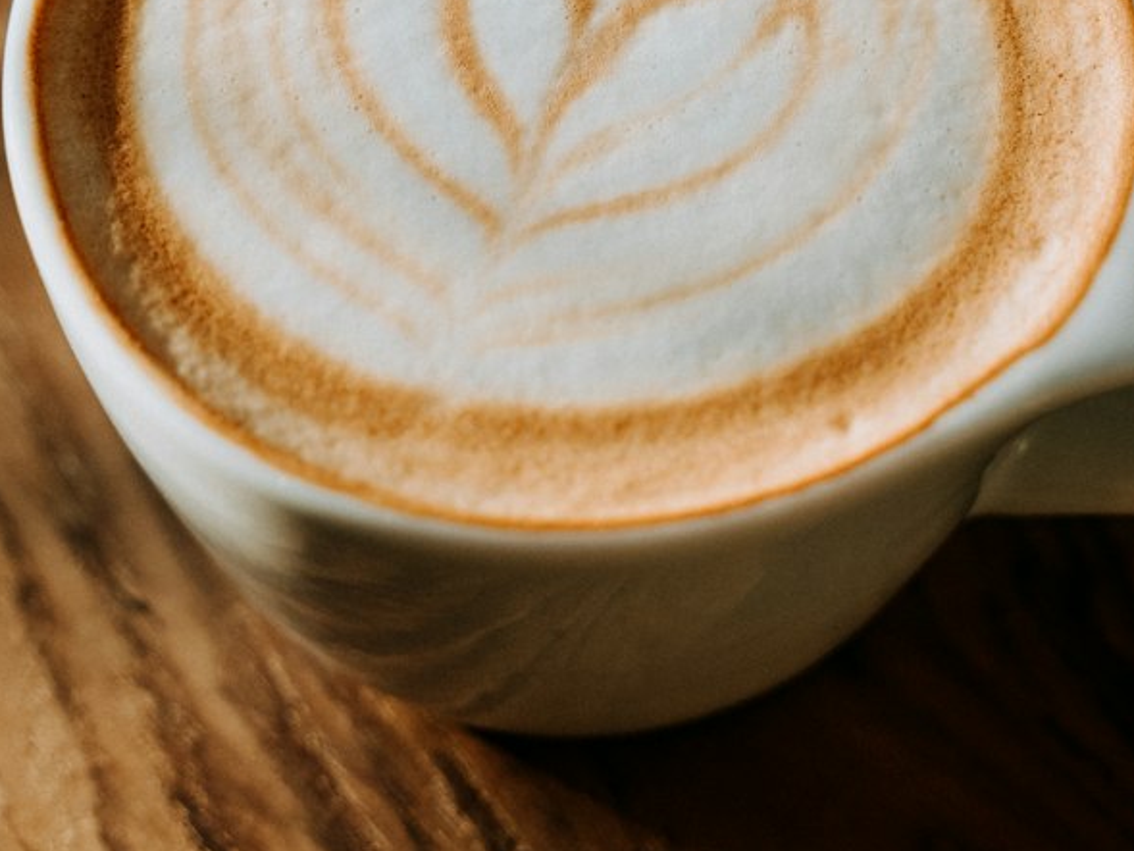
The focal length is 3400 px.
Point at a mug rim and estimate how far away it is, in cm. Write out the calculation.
Pixel: (310, 480)
Edges: (2, 85), (1129, 201)
Span in the image = √((1129 − 2)² + (201 − 85)²) = 1133 px
True span ≈ 9.7 cm
Depth = focal length × true span ÷ span in the image = 3400 × 9.7 ÷ 1133 = 29.1 cm
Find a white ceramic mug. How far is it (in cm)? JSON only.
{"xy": [873, 515], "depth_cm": 28.4}
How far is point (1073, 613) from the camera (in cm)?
33.2
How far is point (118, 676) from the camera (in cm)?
32.1
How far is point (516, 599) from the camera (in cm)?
28.3
